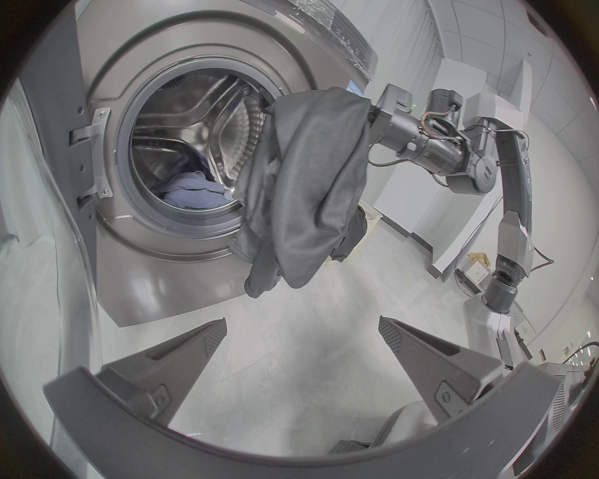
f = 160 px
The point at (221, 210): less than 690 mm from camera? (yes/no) yes
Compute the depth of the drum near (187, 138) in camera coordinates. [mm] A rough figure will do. 374 mm
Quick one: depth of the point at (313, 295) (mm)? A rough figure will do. 691 mm
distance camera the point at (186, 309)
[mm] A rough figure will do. 401 mm
